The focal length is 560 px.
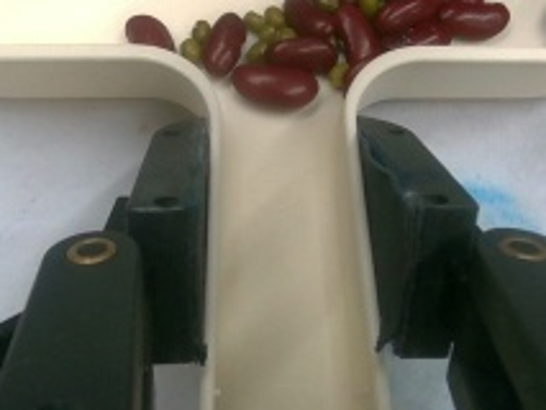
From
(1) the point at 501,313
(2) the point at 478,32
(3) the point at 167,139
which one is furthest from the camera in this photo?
(2) the point at 478,32

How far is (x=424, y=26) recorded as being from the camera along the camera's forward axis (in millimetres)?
113

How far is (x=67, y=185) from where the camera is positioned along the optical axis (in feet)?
0.376

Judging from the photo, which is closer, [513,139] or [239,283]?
[239,283]

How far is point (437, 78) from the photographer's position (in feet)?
0.339

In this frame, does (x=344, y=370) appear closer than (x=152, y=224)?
No

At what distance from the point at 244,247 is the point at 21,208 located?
0.049 metres

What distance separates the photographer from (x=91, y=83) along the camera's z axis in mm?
100

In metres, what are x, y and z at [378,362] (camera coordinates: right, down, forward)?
(0.017, 0.026, 0.092)

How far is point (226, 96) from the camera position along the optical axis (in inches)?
4.37

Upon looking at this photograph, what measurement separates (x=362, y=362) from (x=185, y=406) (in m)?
0.031

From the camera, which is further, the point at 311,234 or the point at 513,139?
the point at 513,139

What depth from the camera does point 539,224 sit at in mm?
118

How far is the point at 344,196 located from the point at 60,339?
5.8cm

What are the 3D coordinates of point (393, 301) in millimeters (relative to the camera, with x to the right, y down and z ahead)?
(17, 14, 79)

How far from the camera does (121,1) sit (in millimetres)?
120

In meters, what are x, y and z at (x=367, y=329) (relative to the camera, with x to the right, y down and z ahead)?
(0.016, 0.021, 0.093)

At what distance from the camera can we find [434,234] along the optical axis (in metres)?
0.073

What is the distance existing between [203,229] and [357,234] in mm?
28

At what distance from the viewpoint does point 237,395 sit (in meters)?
0.093

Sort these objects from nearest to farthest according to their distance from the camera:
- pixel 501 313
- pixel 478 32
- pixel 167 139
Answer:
pixel 501 313
pixel 167 139
pixel 478 32

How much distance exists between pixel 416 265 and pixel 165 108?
0.205 ft
